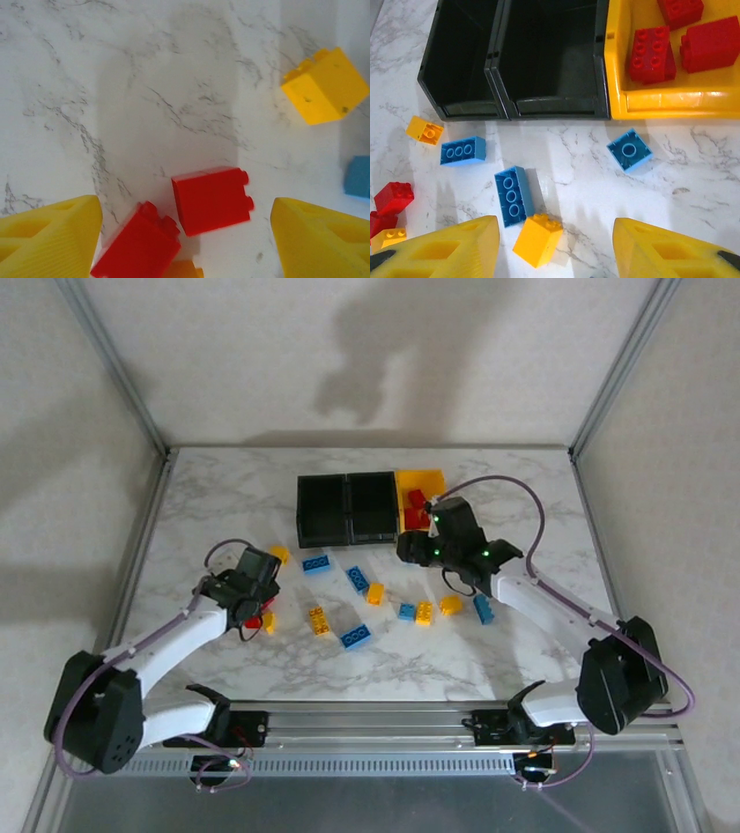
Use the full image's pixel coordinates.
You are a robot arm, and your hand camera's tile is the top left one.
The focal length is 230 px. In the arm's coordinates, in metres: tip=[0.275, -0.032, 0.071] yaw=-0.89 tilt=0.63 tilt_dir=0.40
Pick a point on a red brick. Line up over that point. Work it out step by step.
Red brick: pixel (211, 200)
Going straight down, the gripper lands at: (174, 195)
Error right in the image: about 0.021 m
Error up in the image: about -0.001 m
Image right, in the arm's axes = (cos(yaw), sin(yaw)) = (cos(-0.89), sin(-0.89)) = (0.629, -0.777)
Image up, in the arm's axes = (-sin(yaw), cos(yaw)) = (0.777, 0.629)
Move = error right * image right + error up * image up = 0.021 * (0.629, -0.777) + (-0.001) * (0.777, 0.629) = (0.012, -0.017) m
New position = tip + move = (0.275, -0.032) + (0.012, -0.017) = (0.287, -0.049) m
Distance to move = sqrt(0.012^2 + (-0.017)^2) = 0.021 m
Lined up already (within 0.02 m)? 0.021 >= 0.02, so no
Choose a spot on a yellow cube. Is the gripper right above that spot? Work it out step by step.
Yellow cube: pixel (325, 85)
Going straight down, the gripper lands at: (174, 195)
Error right in the image: about 0.096 m
Error up in the image: about 0.069 m
Image right, in the arm's axes = (cos(yaw), sin(yaw)) = (cos(-0.89), sin(-0.89)) = (0.629, -0.777)
Image up, in the arm's axes = (-sin(yaw), cos(yaw)) = (0.777, 0.629)
Move = error right * image right + error up * image up = 0.096 * (0.629, -0.777) + 0.069 * (0.777, 0.629) = (0.114, -0.031) m
New position = tip + move = (0.275, -0.032) + (0.114, -0.031) = (0.389, -0.063) m
Distance to move = sqrt(0.114^2 + (-0.031)^2) = 0.118 m
Lined up (within 0.02 m)? 0.118 >= 0.02, so no
